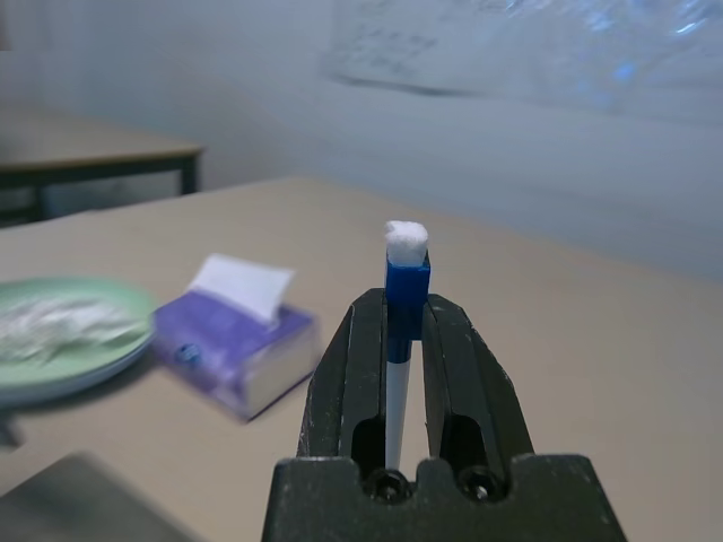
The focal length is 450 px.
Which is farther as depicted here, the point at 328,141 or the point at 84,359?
the point at 328,141

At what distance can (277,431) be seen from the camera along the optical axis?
35.0 cm

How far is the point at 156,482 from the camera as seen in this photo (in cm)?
29.1

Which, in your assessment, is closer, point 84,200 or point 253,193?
point 253,193

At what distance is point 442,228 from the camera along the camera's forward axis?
3.057 ft

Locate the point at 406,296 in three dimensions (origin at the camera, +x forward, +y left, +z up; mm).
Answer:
(123, -13, -8)

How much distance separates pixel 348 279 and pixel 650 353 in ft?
1.294

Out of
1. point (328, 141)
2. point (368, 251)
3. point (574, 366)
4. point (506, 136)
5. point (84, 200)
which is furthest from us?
point (84, 200)

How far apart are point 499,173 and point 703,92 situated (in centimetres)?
52.2

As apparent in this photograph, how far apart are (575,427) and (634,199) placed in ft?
3.428

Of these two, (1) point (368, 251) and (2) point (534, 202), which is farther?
(2) point (534, 202)

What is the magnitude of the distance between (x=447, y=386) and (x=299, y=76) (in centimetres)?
176.4

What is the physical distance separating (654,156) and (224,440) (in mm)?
1277

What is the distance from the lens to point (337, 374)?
93 mm

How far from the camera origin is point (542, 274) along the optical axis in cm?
74.9

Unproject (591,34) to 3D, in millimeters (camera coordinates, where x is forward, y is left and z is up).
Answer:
(1150, -608, 608)

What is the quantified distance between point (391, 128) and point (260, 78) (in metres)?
0.620

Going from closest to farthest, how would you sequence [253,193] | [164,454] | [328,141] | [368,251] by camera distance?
[164,454] → [368,251] → [253,193] → [328,141]

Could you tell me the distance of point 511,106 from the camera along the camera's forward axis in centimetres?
130.8

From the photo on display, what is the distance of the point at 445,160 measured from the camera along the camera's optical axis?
147.3cm

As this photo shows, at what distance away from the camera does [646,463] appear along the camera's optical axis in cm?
36.5

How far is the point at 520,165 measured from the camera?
134.7cm

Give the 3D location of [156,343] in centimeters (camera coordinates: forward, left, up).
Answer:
(38.3, 17.6, -6.7)
